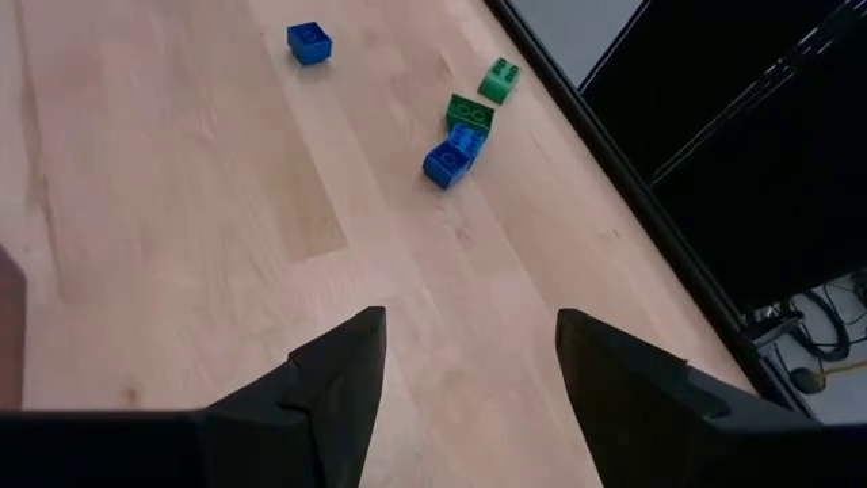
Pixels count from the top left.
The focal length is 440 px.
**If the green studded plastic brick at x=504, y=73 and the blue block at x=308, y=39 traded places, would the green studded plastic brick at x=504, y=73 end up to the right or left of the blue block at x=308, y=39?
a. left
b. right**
a. left

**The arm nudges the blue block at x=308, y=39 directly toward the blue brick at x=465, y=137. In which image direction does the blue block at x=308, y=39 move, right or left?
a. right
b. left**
a. right

